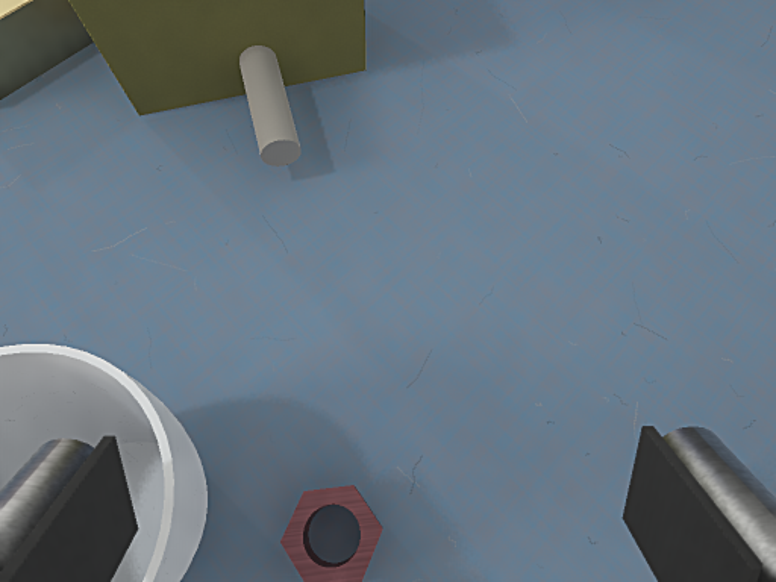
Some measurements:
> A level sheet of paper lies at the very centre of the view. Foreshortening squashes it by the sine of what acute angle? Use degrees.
68
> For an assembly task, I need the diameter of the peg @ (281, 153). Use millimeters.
15
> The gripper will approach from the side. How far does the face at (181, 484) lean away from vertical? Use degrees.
2
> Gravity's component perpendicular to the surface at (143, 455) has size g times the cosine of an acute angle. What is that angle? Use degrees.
0
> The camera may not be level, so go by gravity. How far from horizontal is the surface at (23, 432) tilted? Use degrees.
77
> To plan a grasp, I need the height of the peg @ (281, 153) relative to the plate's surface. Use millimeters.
47
